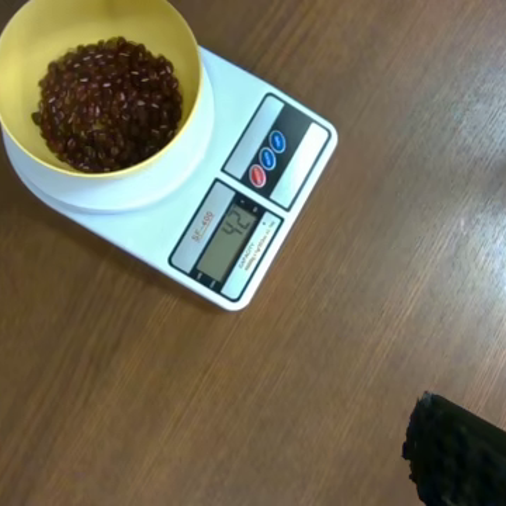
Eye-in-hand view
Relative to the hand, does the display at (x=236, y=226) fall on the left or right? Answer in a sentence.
Relative to the gripper, the display at (x=236, y=226) is on the right.
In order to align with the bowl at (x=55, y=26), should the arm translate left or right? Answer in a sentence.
Relative to my fingers, the bowl at (x=55, y=26) is on my left.
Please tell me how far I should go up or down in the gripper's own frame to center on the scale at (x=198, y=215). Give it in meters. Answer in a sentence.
The gripper's vertical error to the scale at (x=198, y=215), expressed in its own frame, is 0.041m down.
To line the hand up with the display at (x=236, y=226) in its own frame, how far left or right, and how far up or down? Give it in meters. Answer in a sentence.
The alignment correction needed for the display at (x=236, y=226) in the gripper's frame is 0.022m to the right and 0.049m down.
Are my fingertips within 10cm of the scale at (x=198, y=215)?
no
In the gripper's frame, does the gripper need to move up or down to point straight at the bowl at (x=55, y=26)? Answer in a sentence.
For pointing at the bowl at (x=55, y=26), the required vertical shift in the end effector's frame is up.
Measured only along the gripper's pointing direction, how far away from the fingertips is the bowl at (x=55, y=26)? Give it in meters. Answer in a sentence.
Measured along the approach axis, the fingertips are short of the bowl at (x=55, y=26) by 0.243m.
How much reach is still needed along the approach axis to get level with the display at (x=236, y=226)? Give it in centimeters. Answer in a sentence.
Measured along the approach axis, the fingertips are short of the display at (x=236, y=226) by 21.9cm.
